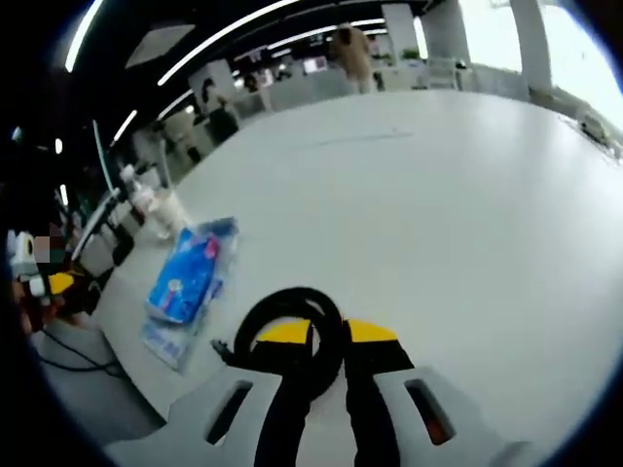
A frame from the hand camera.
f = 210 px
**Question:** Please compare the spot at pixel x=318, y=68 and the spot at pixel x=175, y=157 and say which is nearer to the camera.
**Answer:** The spot at pixel x=318, y=68.

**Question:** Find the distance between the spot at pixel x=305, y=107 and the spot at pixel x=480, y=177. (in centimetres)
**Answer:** 85.8 cm.

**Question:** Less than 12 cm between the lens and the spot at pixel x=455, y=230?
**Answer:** No.

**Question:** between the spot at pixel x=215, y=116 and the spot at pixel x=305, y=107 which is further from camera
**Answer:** The spot at pixel x=215, y=116.

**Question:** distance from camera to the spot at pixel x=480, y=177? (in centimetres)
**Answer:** 23.6 cm.

